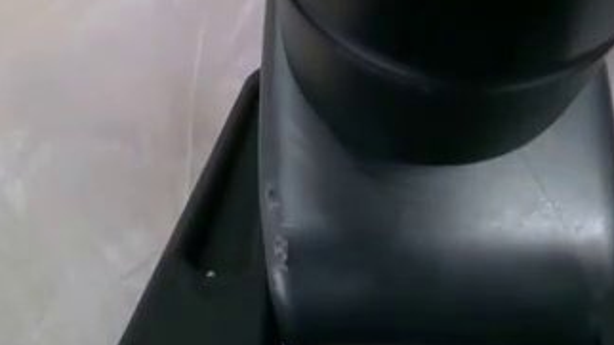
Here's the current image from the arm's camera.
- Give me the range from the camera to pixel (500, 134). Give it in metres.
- About 0.064 m.
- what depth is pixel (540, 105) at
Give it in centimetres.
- About 6.0 cm.
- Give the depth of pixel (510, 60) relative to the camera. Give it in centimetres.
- About 5.0 cm.
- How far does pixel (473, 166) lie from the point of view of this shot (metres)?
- About 0.071 m.
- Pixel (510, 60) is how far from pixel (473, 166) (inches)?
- About 0.9 in.
